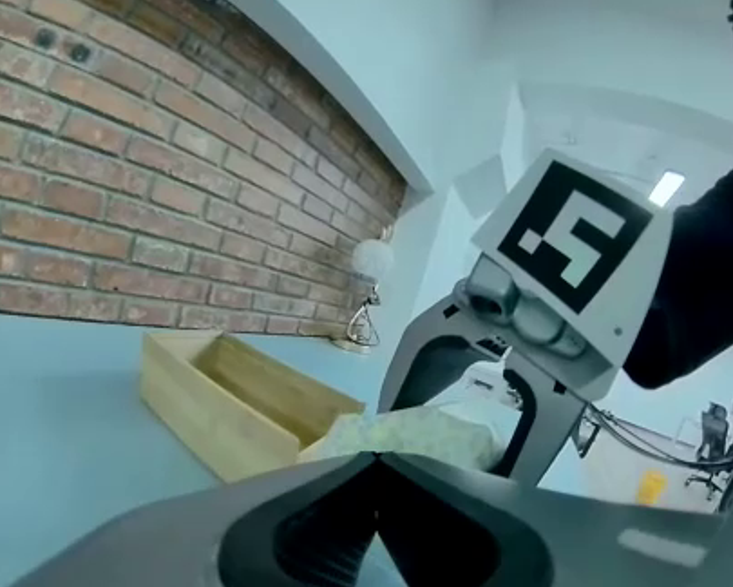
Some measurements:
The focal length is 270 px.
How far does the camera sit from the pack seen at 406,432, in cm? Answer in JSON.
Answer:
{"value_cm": 14.0}
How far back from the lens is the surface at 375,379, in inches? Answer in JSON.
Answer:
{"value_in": 24.8}
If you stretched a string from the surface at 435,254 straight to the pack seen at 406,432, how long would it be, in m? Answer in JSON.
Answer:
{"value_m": 0.959}
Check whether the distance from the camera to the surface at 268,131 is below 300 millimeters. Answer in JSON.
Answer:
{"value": false}
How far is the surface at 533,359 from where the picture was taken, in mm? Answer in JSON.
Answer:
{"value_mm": 131}
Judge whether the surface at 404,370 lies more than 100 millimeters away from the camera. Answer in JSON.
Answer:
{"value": true}
